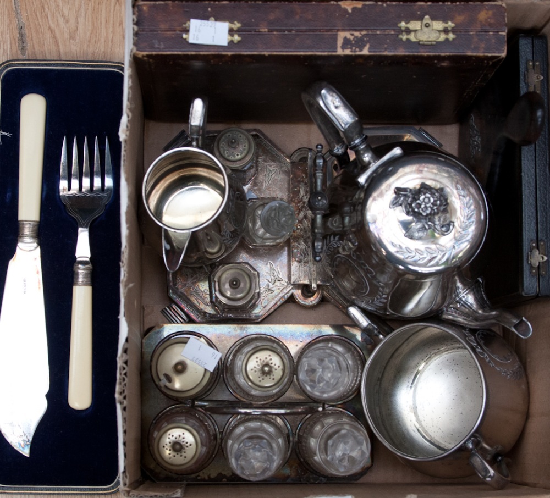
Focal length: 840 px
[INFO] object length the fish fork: 9.2 inches
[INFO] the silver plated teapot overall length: 9.9 inches
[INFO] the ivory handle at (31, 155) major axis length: 4.4 inches
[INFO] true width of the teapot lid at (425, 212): 3.8 inches
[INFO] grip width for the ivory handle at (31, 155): 0.8 inches
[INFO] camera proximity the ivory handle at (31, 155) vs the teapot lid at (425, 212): the teapot lid
